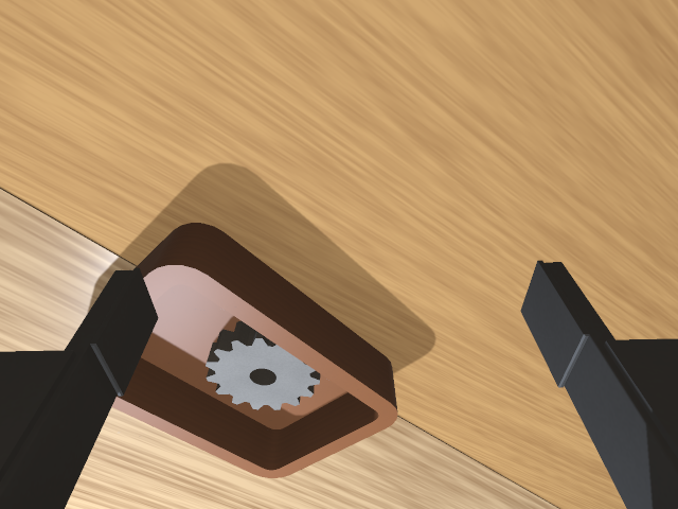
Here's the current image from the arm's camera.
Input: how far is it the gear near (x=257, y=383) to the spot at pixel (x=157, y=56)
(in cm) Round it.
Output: 13 centimetres.
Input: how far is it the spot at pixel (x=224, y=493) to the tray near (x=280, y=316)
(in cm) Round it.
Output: 19 centimetres.
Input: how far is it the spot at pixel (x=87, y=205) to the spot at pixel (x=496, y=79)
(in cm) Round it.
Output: 14 centimetres.
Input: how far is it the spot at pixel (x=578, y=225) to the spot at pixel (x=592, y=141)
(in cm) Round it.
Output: 3 centimetres.
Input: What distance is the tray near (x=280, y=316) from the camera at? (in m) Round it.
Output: 0.15 metres.
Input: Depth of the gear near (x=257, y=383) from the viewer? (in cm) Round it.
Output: 18 centimetres.
